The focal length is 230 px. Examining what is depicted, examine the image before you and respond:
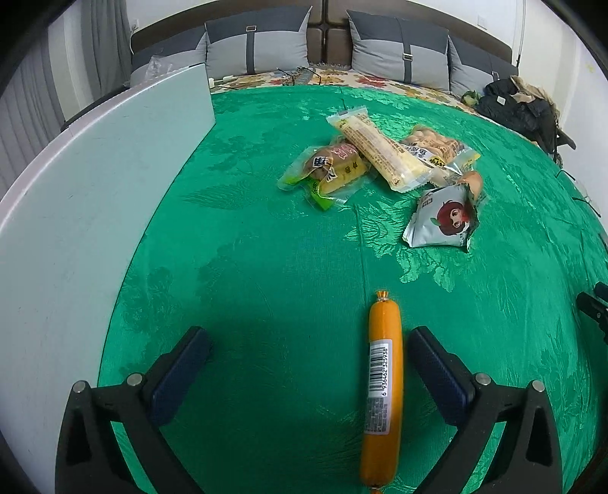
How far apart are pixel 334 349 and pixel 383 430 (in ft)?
0.153

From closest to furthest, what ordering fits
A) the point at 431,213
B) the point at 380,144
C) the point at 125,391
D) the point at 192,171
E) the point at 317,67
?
the point at 125,391 < the point at 431,213 < the point at 380,144 < the point at 192,171 < the point at 317,67

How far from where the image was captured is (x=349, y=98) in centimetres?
33.9

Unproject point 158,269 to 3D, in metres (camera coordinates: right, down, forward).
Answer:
(-0.100, 0.006, 0.135)

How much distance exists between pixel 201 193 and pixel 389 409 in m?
0.199

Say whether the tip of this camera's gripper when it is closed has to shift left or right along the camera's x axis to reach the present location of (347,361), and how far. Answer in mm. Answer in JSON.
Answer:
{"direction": "right", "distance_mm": 19}

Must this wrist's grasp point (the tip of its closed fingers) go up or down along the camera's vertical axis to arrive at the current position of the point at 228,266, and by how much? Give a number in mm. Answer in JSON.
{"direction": "up", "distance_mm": 31}

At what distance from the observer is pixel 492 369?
9.3cm

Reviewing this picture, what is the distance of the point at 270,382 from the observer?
0.098 m

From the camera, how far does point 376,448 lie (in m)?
0.069

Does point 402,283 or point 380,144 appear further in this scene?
point 380,144

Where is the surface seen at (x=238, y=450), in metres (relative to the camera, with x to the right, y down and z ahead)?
(-0.031, 0.086, 0.077)

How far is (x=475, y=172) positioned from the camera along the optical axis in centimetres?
16.8

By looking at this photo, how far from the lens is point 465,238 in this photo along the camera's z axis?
0.439 ft

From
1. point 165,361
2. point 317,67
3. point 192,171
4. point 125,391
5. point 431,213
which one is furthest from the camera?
point 317,67

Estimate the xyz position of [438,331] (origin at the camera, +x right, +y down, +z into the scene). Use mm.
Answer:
(72, 38, 110)

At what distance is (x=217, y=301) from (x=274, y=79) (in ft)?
3.212

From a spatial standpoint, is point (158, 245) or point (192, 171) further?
point (192, 171)

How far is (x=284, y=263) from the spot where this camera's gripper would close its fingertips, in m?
0.036

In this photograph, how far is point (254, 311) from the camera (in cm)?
11.9

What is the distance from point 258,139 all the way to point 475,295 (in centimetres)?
25.4

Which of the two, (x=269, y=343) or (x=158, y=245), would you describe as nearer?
(x=269, y=343)

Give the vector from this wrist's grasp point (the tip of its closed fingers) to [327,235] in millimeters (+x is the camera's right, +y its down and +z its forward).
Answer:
(14, -51, 19)

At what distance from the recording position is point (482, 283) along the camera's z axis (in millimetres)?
126

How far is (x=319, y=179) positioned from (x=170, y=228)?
11.8 cm

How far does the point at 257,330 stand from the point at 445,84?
1.441 metres

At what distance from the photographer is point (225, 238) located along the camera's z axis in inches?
5.86
